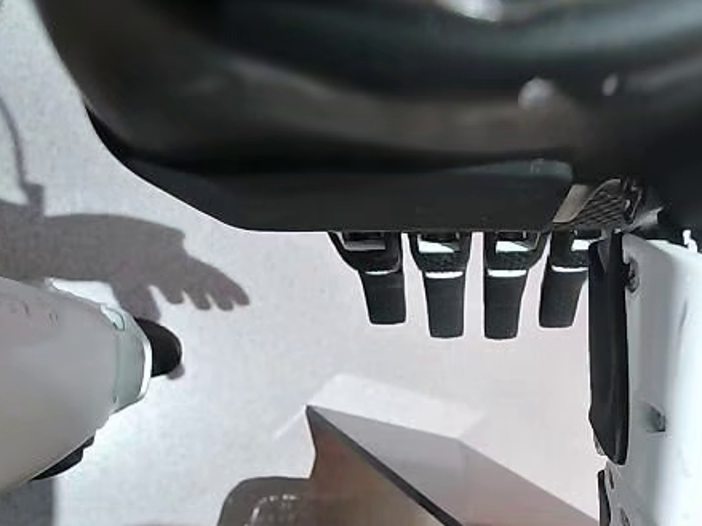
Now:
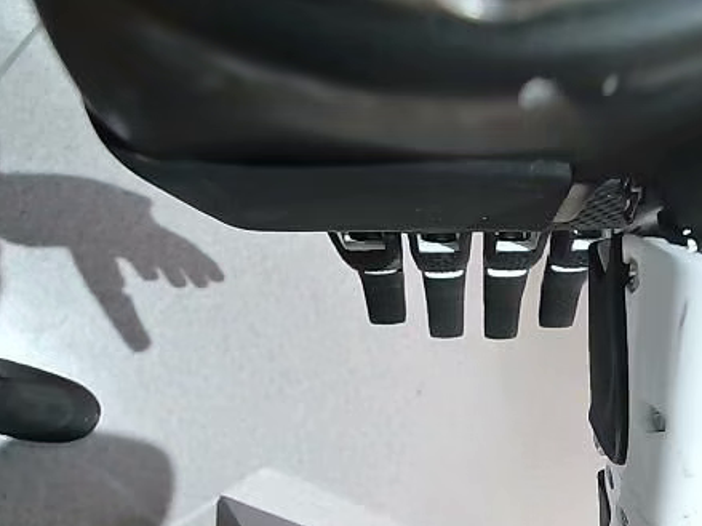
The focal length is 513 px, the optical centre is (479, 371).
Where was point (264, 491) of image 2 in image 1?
[344, 395]
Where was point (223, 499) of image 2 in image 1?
[309, 408]
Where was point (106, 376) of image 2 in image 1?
[175, 311]
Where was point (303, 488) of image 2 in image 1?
[377, 388]
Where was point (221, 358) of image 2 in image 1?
[271, 278]
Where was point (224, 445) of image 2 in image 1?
[297, 358]
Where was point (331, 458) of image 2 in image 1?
[396, 356]
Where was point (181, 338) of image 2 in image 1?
[229, 264]
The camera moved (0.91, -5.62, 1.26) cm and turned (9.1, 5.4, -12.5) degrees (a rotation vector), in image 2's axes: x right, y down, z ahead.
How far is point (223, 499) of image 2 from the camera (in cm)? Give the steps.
Match in image 1: (309, 408)
Lens distortion: small
With the camera's turn undone = (309, 408) rotated by (-9.1, -5.4, 12.5) degrees = (236, 448)
Disparity in y = 448 - 499 = -51 px
Pixels from centre = 448 - 371 = 77 px
Depth = (focal length · move down - pixels from centre · move ahead) / disparity = (513 · (-5.62) - 77 · 1.26) / (-51) = (-2883.06 - 97.02) / (-51) = -2980.08 / (-51) = 58.4 cm
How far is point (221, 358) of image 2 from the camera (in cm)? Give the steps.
Match in image 1: (271, 278)
Lens distortion: small
With the camera's turn undone = (271, 278) rotated by (-9.1, -5.4, 12.5) degrees = (235, 309)
Disparity in y = 309 - 358 = -49 px
Pixels from centre = 309 - 371 = -62 px
Depth = (focal length · move down - pixels from centre · move ahead) / disparity = (513 · (-5.62) - (-62) · 1.26) / (-49) = (-2883.06 - (-78.12)) / (-49) = -2804.94 / (-49) = 57.2 cm
